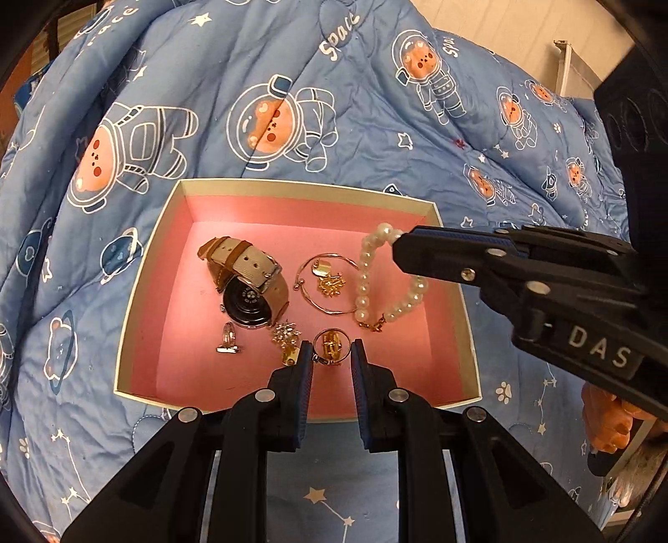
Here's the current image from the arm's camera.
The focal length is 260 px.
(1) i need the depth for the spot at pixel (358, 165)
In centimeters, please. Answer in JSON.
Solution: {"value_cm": 23.9}
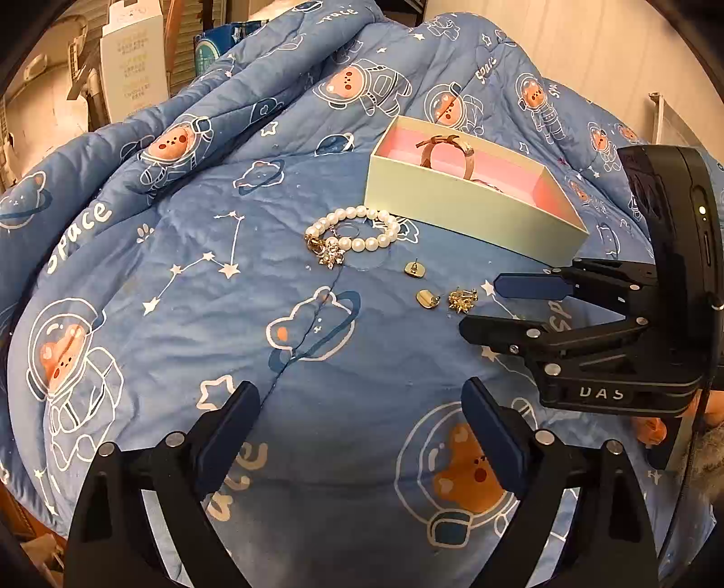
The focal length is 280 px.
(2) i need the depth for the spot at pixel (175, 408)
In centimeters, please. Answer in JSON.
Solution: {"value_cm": 10.1}
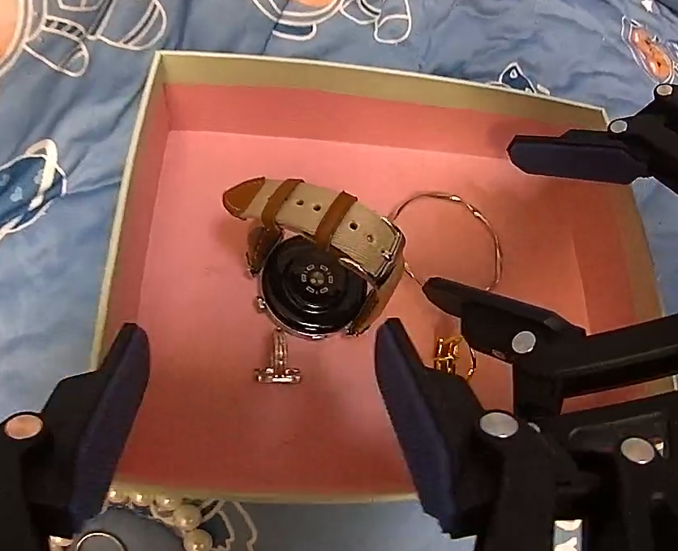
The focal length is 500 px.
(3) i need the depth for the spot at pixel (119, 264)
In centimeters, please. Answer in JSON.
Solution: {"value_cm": 13.8}
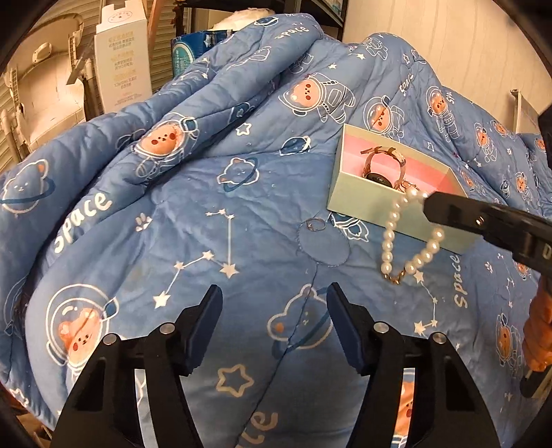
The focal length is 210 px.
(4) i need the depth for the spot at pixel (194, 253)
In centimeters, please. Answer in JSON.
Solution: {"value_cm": 15.7}
